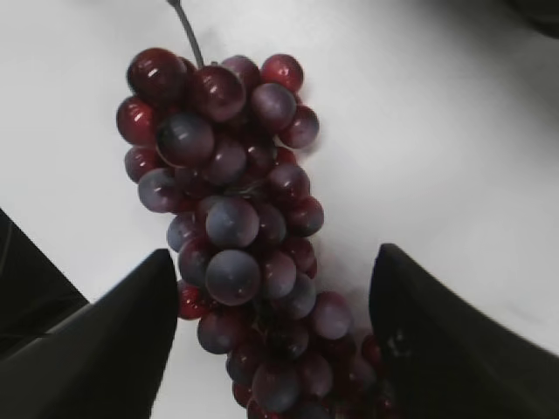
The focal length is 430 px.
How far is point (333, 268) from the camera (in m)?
0.20
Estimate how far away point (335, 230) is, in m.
0.20
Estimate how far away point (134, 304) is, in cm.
8.8
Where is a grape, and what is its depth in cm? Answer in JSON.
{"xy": [185, 135], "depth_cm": 11.3}
